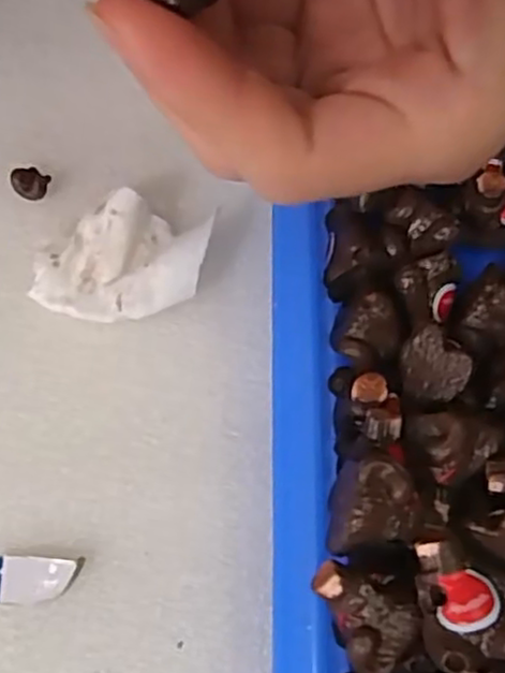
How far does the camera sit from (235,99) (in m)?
0.122

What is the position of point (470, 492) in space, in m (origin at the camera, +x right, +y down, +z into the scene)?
(0.047, 0.034, 0.161)

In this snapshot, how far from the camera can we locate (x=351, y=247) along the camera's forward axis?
0.183 meters

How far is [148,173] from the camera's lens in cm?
22.5

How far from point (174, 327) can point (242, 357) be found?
0.021 meters

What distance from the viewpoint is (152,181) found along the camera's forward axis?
223 millimetres

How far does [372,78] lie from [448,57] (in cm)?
1.4

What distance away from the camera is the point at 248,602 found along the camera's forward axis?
175 mm

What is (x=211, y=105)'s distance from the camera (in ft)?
0.400

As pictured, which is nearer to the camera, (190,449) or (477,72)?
(477,72)

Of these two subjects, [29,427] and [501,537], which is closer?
[501,537]

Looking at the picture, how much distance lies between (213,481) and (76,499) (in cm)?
3.5

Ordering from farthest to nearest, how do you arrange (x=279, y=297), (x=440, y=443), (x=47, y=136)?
1. (x=47, y=136)
2. (x=279, y=297)
3. (x=440, y=443)

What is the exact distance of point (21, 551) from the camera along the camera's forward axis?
0.180 meters

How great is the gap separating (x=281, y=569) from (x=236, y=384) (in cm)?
5.7

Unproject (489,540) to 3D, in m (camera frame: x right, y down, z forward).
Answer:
(0.046, 0.040, 0.145)

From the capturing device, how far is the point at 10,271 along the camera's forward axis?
21.3cm

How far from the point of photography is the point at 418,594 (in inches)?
5.65

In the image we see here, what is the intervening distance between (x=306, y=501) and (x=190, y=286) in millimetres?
68

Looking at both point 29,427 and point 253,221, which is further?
point 253,221

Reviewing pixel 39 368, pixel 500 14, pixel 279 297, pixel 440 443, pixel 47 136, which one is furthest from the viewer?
pixel 47 136

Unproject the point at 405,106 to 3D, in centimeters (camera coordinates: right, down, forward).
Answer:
(2.8, -4.2, 13.5)
